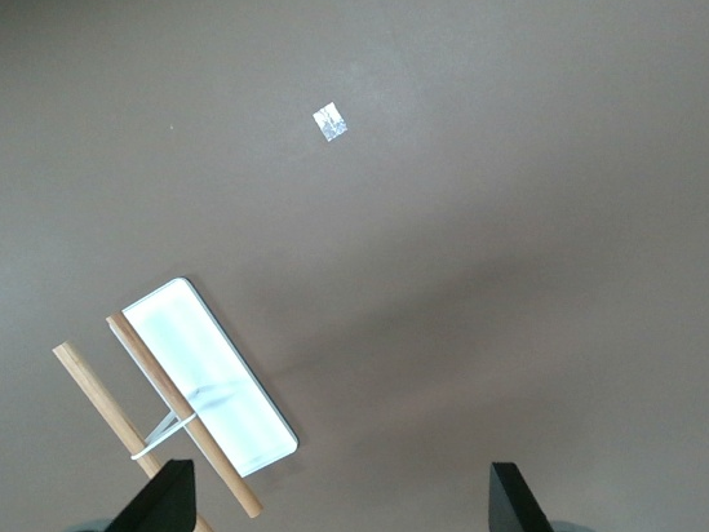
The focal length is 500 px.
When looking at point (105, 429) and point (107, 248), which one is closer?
point (107, 248)

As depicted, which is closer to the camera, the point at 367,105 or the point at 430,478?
the point at 367,105

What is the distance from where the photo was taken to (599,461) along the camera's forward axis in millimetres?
551

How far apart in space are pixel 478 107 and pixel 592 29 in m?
0.124

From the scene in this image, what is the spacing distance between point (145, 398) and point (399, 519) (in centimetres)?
33.5

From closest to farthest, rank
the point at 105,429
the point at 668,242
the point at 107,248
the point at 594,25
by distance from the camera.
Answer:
the point at 594,25
the point at 668,242
the point at 107,248
the point at 105,429

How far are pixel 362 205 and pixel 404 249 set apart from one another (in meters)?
0.063

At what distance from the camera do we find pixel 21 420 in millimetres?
608

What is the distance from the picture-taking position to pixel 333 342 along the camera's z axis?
551mm

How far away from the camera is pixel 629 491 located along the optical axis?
55.5 cm

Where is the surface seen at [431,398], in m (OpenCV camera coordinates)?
(0.087, 0.149, 0.554)

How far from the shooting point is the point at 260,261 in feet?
1.771

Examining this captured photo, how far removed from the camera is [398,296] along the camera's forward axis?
534 millimetres

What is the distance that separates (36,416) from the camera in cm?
60.5

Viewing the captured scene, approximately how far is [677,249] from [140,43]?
0.577m

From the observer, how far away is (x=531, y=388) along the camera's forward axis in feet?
1.774

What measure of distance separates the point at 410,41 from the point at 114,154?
0.321m

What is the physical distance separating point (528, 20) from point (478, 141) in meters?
0.118

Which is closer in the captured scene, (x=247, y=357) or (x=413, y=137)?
(x=413, y=137)

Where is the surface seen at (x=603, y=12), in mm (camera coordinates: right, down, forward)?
(231, -235, 459)

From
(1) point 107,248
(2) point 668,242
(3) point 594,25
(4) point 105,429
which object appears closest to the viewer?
(3) point 594,25

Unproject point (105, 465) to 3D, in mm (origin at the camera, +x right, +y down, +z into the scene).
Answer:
(-304, 244, 611)

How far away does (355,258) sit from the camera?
529 mm
